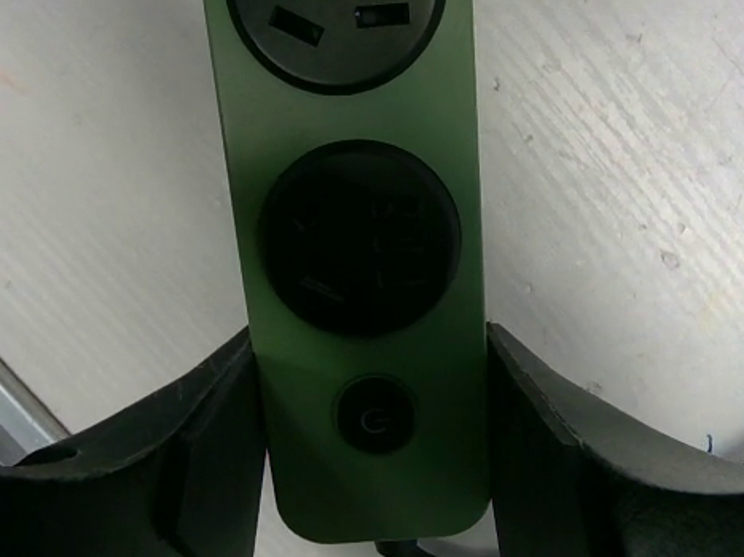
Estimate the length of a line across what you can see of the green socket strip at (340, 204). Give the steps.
Actual size ≈ 4.5 cm
Opposite edges: (234, 209), (478, 198)
Size in the image = √((478 - 234)² + (209 - 198)²) = 244 px
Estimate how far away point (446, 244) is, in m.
0.114
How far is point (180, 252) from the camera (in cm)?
15.7
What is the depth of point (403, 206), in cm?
11.2
